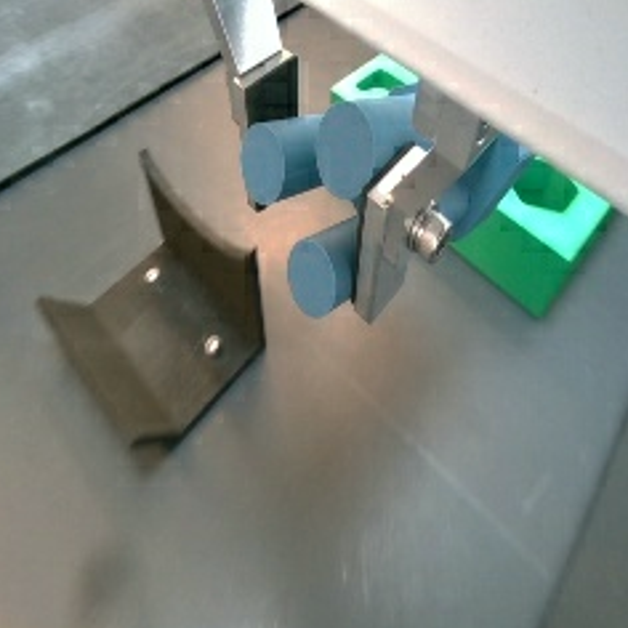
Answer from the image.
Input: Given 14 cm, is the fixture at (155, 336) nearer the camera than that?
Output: No
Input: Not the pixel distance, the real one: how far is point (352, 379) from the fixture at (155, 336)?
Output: 14.6 cm
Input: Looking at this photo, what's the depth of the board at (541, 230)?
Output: 29.7 cm
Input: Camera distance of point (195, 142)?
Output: 43.0 cm
